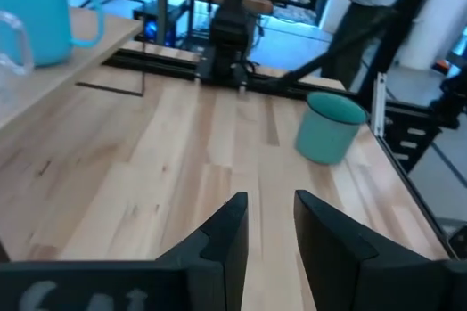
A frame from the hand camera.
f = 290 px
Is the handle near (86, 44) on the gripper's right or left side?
left
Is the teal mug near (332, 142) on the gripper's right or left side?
right
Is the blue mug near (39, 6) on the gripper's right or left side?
left
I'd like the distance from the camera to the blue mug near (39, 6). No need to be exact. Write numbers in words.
twenty-seven centimetres
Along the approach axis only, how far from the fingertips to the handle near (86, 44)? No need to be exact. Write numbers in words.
twenty-five centimetres
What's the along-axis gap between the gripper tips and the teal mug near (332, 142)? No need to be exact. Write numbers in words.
thirty-seven centimetres
